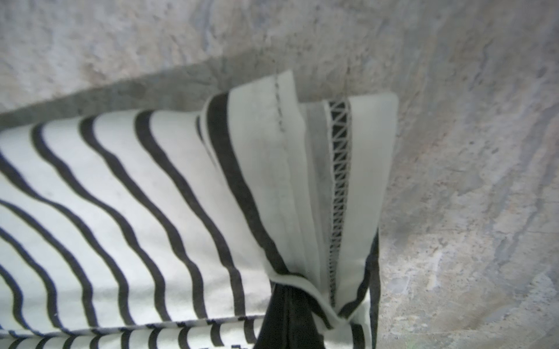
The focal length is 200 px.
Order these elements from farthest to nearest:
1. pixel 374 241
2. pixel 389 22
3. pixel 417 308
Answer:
pixel 417 308 → pixel 374 241 → pixel 389 22

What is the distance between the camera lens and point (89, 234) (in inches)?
3.16

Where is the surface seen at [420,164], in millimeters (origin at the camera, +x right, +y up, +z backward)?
(49, 3, -72)

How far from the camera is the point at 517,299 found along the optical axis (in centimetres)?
10.0

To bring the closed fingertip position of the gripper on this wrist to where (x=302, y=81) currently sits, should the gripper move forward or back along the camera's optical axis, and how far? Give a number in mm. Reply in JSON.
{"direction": "back", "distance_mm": 32}

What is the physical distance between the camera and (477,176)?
7.3cm

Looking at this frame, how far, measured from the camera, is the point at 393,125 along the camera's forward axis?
0.214 ft

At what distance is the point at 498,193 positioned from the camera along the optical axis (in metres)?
0.076

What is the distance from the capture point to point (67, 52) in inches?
2.37

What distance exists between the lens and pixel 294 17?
0.055 metres

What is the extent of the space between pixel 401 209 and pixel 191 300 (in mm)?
107

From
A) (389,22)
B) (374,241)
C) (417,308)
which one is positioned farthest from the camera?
(417,308)

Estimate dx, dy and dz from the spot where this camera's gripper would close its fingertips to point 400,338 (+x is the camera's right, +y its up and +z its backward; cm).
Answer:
(6.8, -4.1, -2.1)

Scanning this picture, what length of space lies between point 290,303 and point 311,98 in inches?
2.62

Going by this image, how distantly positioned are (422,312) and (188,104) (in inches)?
5.76

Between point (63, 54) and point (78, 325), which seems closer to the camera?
point (63, 54)

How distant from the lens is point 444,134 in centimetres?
6.8

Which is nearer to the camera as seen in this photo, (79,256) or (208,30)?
(208,30)

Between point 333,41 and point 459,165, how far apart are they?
61 mm

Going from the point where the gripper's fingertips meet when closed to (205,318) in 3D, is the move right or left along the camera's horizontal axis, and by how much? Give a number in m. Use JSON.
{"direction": "left", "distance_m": 0.042}

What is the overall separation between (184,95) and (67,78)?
0.123 ft

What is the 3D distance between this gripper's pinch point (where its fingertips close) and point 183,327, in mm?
64

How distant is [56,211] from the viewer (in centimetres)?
7.6

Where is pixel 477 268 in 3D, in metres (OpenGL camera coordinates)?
(0.090, -0.042, -0.092)

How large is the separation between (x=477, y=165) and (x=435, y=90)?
3.3 centimetres

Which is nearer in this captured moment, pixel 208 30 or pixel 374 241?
pixel 208 30

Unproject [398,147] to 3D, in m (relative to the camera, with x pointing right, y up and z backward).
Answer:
(0.039, 0.008, -0.070)
